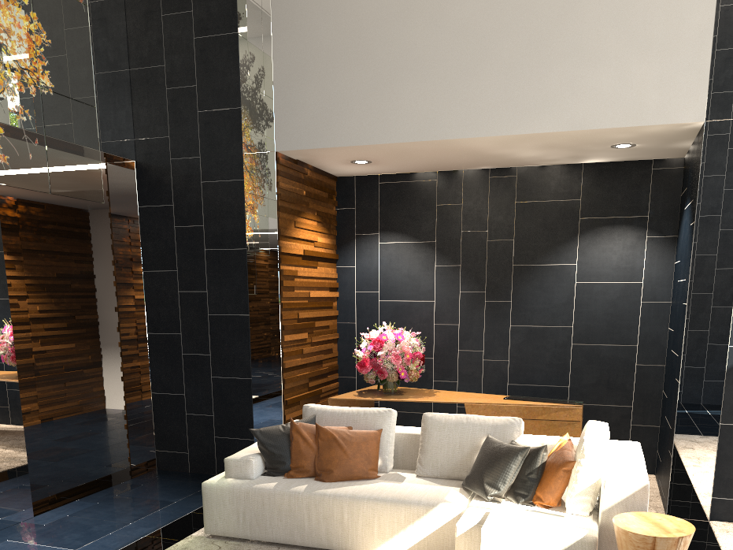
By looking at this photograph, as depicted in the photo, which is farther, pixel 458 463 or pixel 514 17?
pixel 514 17

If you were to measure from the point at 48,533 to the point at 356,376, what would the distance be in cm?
340

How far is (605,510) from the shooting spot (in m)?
3.56

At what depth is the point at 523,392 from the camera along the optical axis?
256 inches

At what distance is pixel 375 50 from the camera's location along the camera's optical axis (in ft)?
18.8

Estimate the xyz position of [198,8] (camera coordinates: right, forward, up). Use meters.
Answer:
(-1.36, 6.24, 2.09)

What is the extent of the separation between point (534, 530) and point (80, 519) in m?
3.45

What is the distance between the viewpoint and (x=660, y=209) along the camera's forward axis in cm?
619

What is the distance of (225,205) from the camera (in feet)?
20.1

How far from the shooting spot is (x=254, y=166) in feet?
19.9

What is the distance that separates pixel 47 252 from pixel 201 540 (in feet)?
19.9

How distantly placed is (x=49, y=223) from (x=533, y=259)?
6.35 m

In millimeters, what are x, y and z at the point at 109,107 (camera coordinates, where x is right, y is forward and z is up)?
(-2123, 6175, 1331)

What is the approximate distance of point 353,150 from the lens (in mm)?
5928

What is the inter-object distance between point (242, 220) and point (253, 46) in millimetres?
1335

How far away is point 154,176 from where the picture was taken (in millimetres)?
6377

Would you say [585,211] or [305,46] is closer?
[305,46]

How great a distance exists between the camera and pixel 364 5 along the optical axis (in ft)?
18.9

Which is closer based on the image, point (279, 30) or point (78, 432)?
point (279, 30)

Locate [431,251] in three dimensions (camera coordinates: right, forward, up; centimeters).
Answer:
(63, 686, 21)

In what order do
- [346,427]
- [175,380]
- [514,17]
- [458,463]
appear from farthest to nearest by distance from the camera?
[175,380] → [514,17] → [346,427] → [458,463]

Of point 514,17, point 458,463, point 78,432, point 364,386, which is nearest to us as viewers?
point 458,463

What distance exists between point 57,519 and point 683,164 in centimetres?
586
